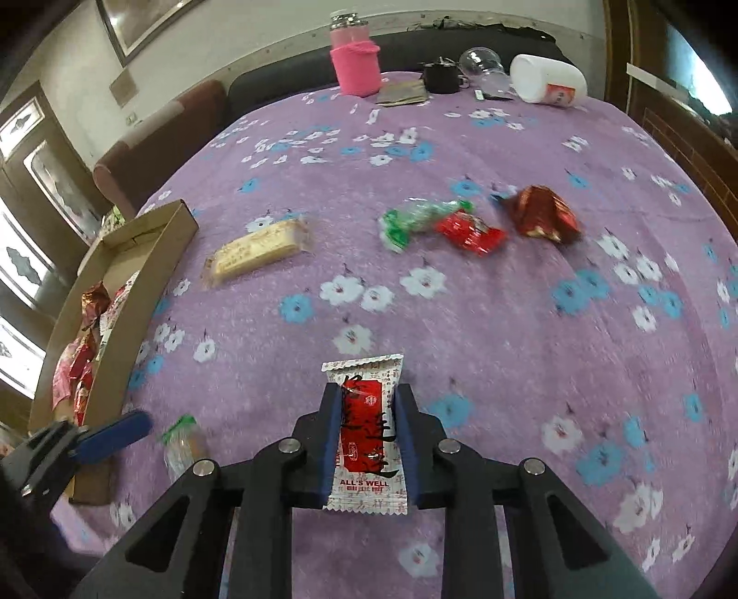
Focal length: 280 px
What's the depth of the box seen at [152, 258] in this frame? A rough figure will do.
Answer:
0.20 m.
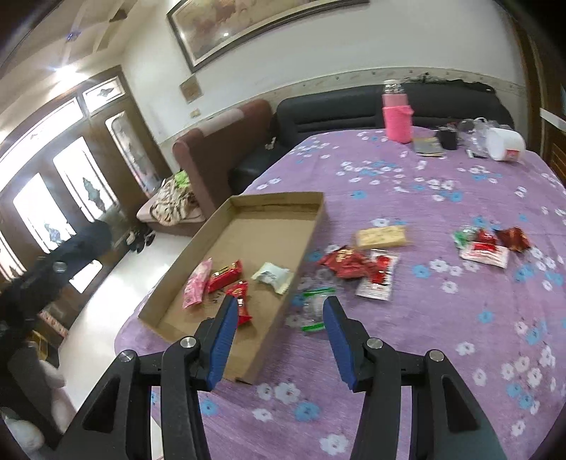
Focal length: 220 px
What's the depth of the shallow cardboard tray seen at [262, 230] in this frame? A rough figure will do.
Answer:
0.38 m.
